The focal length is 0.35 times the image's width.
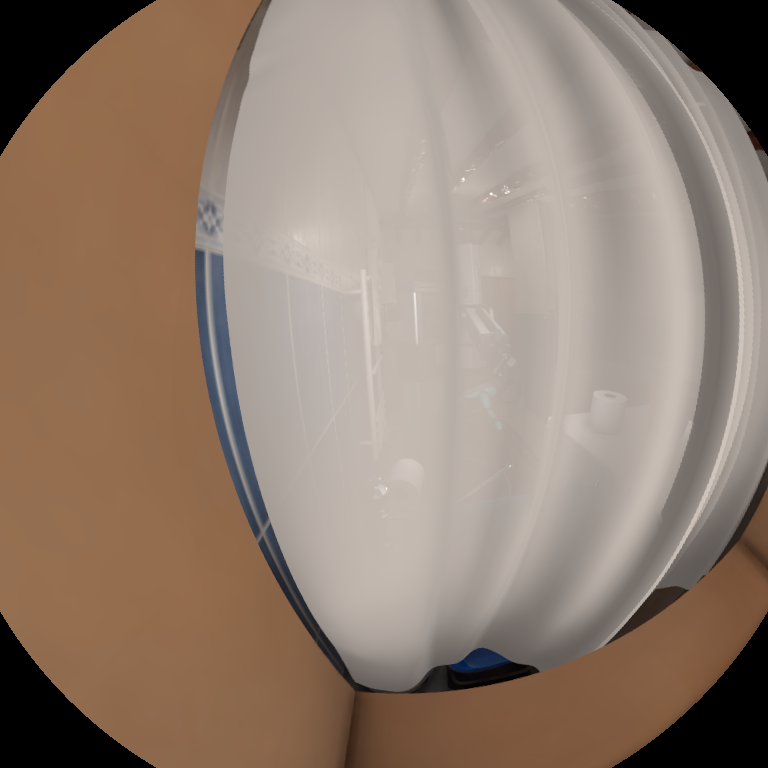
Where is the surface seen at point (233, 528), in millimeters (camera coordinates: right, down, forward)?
(-45, 43, 63)

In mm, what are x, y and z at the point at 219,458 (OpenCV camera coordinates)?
(-45, 21, 63)

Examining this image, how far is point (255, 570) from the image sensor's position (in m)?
0.068

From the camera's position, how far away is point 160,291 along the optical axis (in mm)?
42

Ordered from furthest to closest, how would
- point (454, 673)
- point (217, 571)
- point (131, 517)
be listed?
point (454, 673)
point (217, 571)
point (131, 517)

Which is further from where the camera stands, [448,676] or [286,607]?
[448,676]

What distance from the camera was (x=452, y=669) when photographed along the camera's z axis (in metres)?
0.491

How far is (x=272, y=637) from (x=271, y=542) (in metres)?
0.401

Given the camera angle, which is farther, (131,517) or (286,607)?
(286,607)

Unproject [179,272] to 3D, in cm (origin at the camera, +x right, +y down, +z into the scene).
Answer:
(-4.9, -2.6, 4.7)

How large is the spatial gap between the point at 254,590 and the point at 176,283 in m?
0.094

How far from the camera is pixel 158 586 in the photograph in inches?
1.19

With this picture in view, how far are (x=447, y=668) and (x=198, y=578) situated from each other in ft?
3.785

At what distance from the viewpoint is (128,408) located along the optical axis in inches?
1.35

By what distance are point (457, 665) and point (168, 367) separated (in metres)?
1.077

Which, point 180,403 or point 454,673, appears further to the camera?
point 454,673

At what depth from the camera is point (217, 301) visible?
0.296 metres

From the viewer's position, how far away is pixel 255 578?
6.7 centimetres

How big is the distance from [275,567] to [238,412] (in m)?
0.291

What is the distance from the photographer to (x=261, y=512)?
37.5 cm

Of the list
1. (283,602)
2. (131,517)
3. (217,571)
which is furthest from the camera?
(283,602)

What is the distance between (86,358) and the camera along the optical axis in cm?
2.5

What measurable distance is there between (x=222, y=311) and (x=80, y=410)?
13.68 inches
